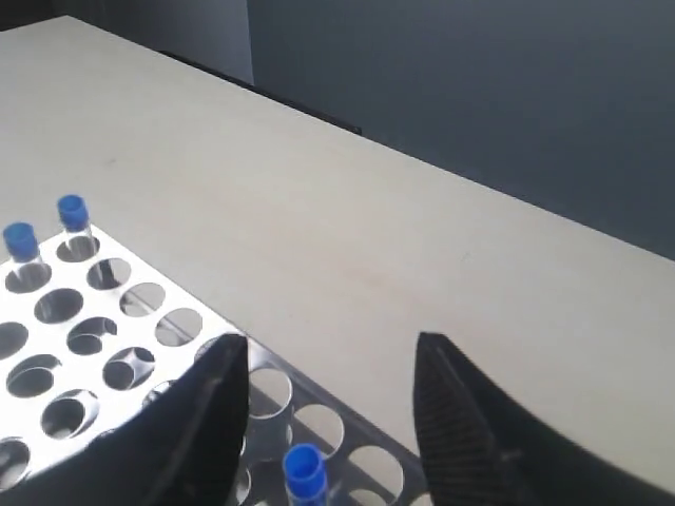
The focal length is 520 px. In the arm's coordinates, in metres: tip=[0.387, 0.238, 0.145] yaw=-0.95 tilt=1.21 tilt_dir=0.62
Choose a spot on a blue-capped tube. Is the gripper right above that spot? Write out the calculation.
Blue-capped tube: at (303, 464)
Spot straight below the gripper: (329, 485)
Gap right in the picture ≈ -0.009 m
Gap up in the picture ≈ 0.008 m
Picture right, in the arm's axes = (cos(yaw), sin(yaw)) = (cos(-0.95), sin(-0.95)) = (0.582, -0.813)
Picture up, in the arm's axes = (-sin(yaw), cos(yaw)) = (0.813, 0.582)
Move = gap right × picture right + gap up × picture up = -0.009 × (0.582, -0.813) + 0.008 × (0.813, 0.582) = (0.001, 0.012) m
New position = tip + move = (0.387, 0.238) + (0.001, 0.012) = (0.388, 0.250) m
Length of the move = √(0.001² + 0.012²) = 0.012 m
Lined up (within 0.02 m)? 0.012 < 0.02, so yes
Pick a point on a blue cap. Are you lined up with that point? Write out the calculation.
Blue cap: at (74, 213)
Spot straight below the gripper: (329, 485)
Gap right in the picture ≈ -0.118 m
Gap up in the picture ≈ 0.117 m
Picture right, in the arm's axes = (cos(yaw), sin(yaw)) = (cos(-0.95), sin(-0.95)) = (0.582, -0.813)
Picture up, in the arm's axes = (-sin(yaw), cos(yaw)) = (0.813, 0.582)
Move = gap right × picture right + gap up × picture up = -0.118 × (0.582, -0.813) + 0.117 × (0.813, 0.582) = (0.026, 0.164) m
New position = tip + move = (0.387, 0.238) + (0.026, 0.164) = (0.413, 0.402) m
Length of the move = √(0.026² + 0.164²) = 0.166 m
Lined up (within 0.02 m)? 0.166 ≥ 0.02, so no
